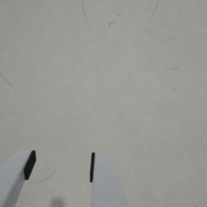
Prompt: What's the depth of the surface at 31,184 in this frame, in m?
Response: 0.175 metres.

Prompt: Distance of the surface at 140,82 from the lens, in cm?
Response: 18.8 centimetres.

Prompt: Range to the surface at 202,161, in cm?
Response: 20.8 centimetres.

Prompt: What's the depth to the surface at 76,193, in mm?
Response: 184 millimetres.

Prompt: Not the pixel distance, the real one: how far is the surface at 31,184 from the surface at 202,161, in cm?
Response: 13.9 centimetres.

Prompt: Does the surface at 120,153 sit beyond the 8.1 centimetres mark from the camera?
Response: Yep.

